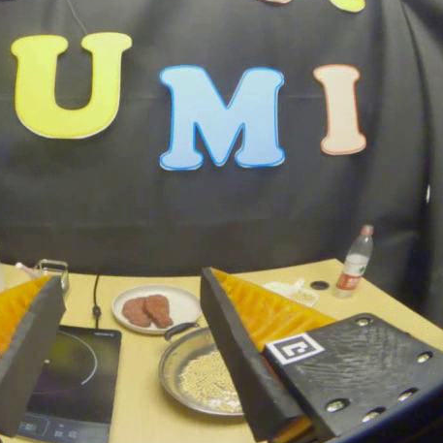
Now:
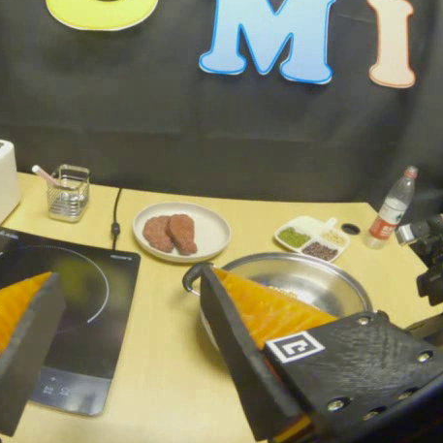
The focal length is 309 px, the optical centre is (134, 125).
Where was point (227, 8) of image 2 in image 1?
[182, 108]
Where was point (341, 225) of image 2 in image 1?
[309, 284]
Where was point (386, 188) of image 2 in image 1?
[346, 247]
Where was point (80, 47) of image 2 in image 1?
[51, 151]
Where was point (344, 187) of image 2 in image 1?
[307, 251]
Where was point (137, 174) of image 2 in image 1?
[111, 263]
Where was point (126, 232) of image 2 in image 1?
[106, 313]
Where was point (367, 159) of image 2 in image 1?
[327, 224]
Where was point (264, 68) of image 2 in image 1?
[220, 160]
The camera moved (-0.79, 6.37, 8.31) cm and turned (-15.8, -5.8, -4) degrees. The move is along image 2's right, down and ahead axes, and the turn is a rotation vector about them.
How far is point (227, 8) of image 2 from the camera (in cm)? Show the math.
Match in image 1: (182, 108)
Lens distortion: too large to triangulate
Depth by eye ≈ 70.7 cm
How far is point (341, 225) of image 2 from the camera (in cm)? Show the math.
Match in image 1: (309, 284)
Lens distortion: too large to triangulate
Depth by eye ≈ 65.2 cm
